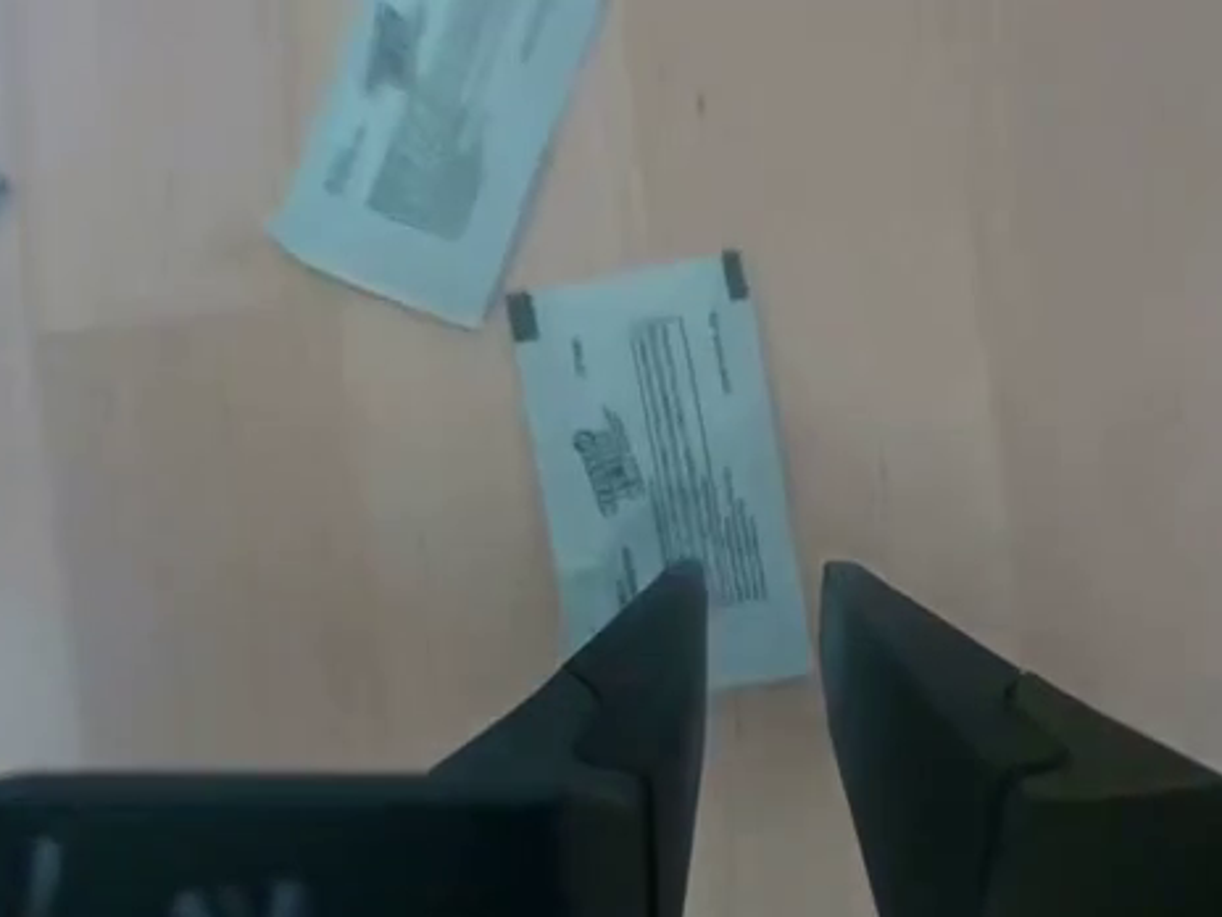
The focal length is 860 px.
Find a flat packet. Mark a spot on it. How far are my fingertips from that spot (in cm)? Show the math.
Where the fingertips would meet: at (759, 621), depth ~ 10.9 cm
Flat packet: at (686, 538), depth ~ 12.5 cm
Ahead = object depth - fingertip depth = 12.5 - 10.9 = 1.6 cm
Right of the fingertips ~ -0.9 cm
Down from the fingertips ~ -0.9 cm
Total distance = sqrt(ahead**2 + right**2 + down**2) = sqrt(1.6**2 + (-0.9)**2 + (-0.9)**2) = 2.0 cm
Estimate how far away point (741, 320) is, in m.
0.125
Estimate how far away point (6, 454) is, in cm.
12.7
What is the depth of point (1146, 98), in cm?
12.4
